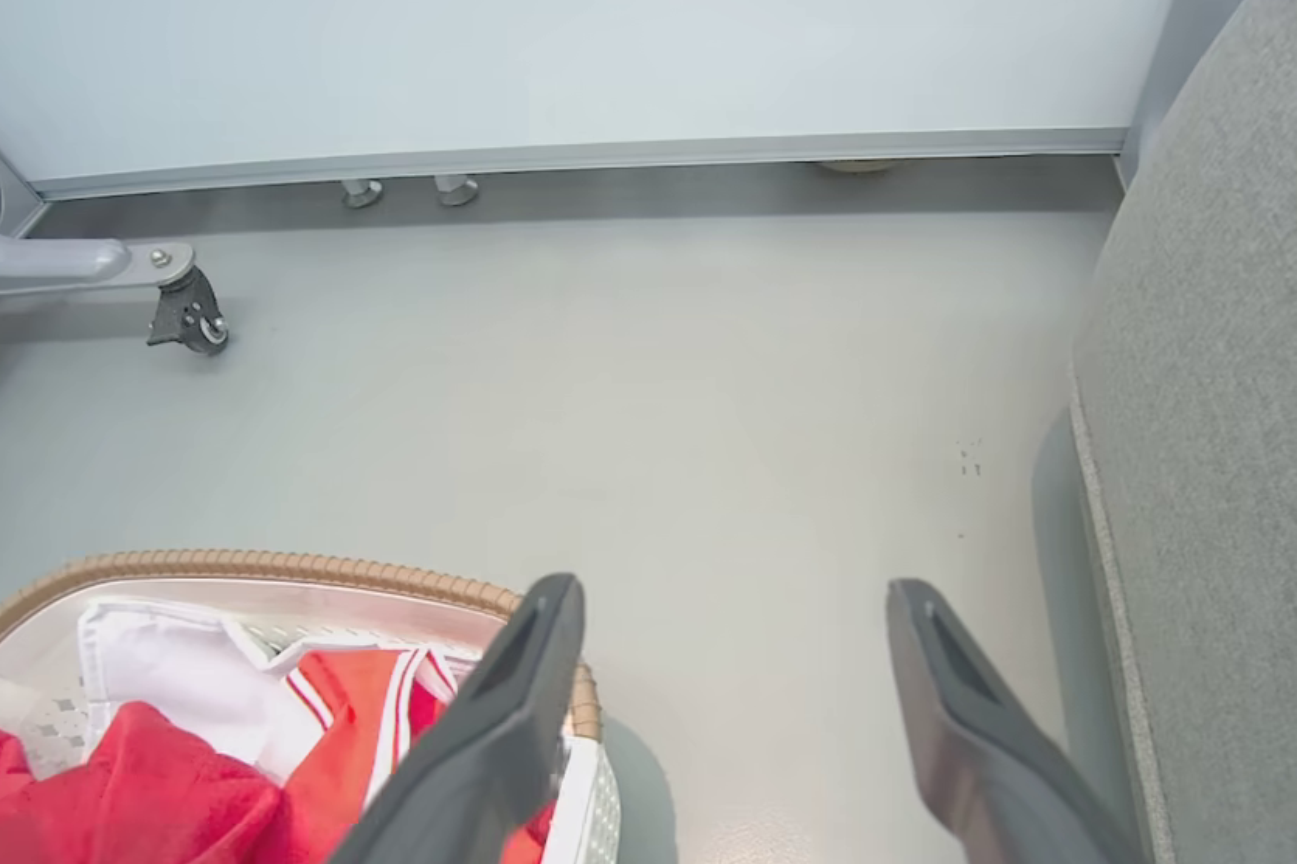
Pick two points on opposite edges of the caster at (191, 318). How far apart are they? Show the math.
Physical size ~ 6.2 cm
Edges: (186, 346), (200, 270)
Size in pixels = sqrt((200 - 186)**2 + (346 - 270)**2) = 77 px
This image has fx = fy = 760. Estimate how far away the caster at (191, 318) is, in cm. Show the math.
Depth = focal length * physical size / size in pixels = 760 * 6.2 / 77 = 61.2 cm
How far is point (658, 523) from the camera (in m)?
0.49
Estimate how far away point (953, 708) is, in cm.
8.2
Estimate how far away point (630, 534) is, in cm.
48.9
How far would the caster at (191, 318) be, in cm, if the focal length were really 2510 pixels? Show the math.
Depth = focal length * physical size / size in pixels = 2510 * 6.2 / 77 = 202.1 cm
